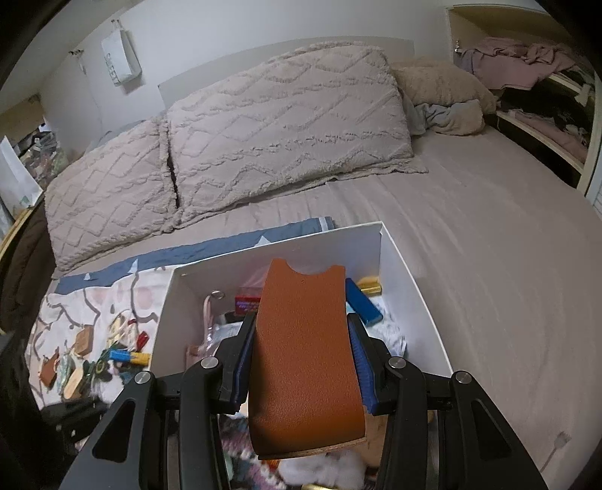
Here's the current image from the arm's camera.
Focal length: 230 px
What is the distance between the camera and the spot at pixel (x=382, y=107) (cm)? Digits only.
47
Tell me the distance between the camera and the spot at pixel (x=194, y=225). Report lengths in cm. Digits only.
53
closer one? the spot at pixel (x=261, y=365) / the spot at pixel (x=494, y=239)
spot at pixel (x=261, y=365)
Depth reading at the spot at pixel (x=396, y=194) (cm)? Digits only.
46
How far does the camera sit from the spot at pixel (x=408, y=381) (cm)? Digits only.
6
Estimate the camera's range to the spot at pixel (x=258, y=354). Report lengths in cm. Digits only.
9
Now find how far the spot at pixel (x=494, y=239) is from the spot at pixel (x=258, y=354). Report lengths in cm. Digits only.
45
